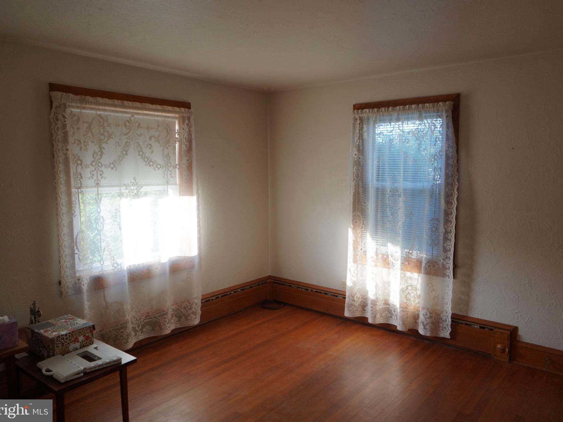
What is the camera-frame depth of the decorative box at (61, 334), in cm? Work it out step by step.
Opposite edges: (28, 345), (94, 325)
Actual size parallel to the image plane ≈ 43.4 cm
Size in pixels = √((94 − 28)² + (345 − 325)²) = 69 px
Focal length ≈ 420 px
Depth = focal length × actual size ÷ size in pixels = 420 × 43.4 ÷ 69 = 264.2 cm
